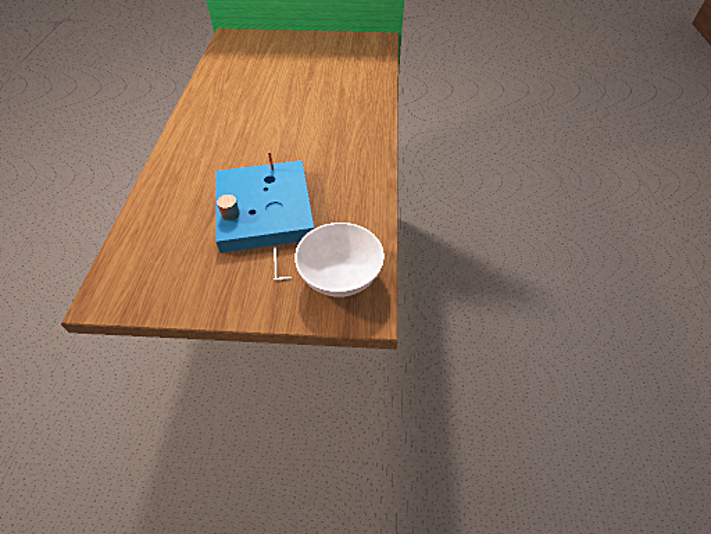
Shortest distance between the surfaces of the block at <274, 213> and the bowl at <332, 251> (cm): 2.8 centimeters
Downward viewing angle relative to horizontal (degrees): 52 deg
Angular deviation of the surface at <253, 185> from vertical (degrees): 90 deg
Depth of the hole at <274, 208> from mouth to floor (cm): 0.3 centimeters
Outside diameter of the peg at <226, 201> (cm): 3.2 centimeters
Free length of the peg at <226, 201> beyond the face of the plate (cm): 3.1 centimeters
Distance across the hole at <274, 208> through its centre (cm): 3.2 centimeters
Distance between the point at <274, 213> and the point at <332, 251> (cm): 13.0 centimeters
